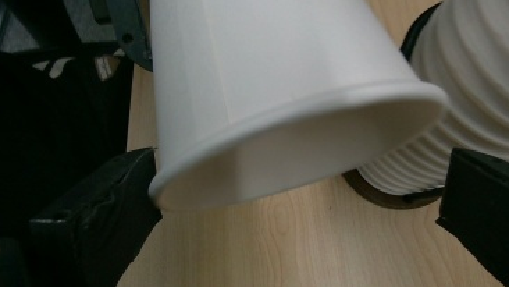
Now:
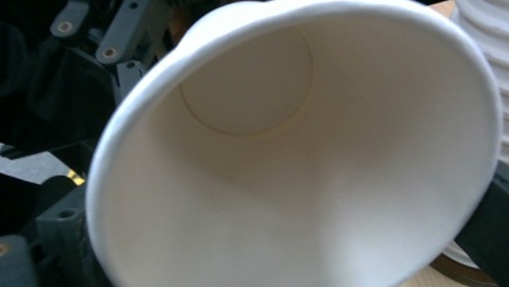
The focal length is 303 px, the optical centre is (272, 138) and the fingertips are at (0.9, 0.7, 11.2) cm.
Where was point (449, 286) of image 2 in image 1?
[357, 201]
